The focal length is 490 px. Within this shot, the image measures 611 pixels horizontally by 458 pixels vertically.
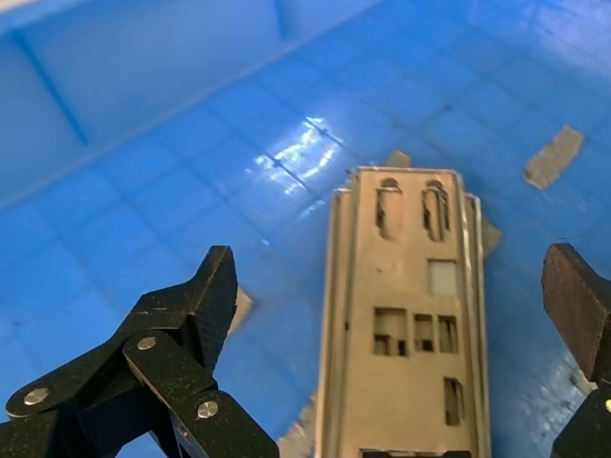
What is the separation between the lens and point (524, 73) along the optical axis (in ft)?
1.10

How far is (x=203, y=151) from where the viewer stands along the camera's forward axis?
0.33m

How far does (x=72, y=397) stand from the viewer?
0.10 meters

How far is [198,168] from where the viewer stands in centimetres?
32.5

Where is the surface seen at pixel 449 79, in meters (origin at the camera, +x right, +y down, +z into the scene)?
(0.105, -0.110, 0.344)

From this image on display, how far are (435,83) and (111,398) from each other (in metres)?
0.31

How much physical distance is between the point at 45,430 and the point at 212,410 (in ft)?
0.10

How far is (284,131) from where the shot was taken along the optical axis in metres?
0.34

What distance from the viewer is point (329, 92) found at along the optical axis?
1.159ft

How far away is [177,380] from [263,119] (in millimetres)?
268

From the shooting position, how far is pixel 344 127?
13.01 inches

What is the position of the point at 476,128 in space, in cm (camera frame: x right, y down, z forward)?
(11.5, -6.8, 31.4)

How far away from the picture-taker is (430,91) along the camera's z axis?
33.9 cm

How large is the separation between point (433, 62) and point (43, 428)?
342mm

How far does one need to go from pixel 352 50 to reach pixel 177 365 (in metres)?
0.33

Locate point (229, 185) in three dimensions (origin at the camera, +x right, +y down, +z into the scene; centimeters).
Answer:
(-4.7, -2.8, 31.3)

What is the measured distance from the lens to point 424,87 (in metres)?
0.34
